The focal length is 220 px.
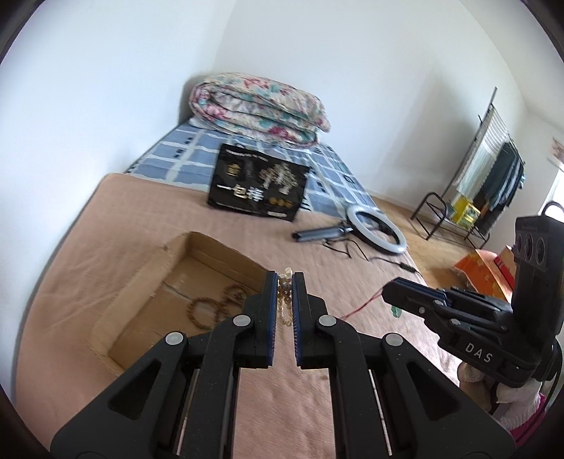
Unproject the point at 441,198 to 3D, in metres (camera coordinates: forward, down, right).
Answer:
(1.646, -0.232, 1.501)

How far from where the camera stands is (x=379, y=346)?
0.065m

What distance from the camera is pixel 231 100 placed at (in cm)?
91.8

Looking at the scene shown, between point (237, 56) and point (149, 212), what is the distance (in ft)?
4.306

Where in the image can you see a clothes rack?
(490, 176)

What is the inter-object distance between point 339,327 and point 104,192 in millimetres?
555

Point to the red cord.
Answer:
(365, 304)

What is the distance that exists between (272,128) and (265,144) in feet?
0.303

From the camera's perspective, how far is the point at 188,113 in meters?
1.049

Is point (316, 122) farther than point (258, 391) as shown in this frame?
Yes

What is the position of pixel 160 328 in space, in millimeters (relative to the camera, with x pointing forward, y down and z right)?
(250, 153, -176)

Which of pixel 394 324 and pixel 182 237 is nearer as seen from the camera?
pixel 182 237

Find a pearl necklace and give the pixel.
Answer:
(283,300)

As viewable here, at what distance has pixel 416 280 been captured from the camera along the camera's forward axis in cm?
57.2

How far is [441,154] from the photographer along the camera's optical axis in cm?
175.6

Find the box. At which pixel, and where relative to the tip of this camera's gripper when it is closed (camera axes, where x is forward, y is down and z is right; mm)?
[148, 279], offset (140, 49, -200)

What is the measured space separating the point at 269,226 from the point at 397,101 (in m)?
1.677

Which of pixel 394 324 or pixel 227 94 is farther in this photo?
pixel 227 94

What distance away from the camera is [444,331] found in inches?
3.71

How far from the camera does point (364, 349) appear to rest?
2.60 inches

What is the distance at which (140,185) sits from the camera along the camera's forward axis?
0.462m
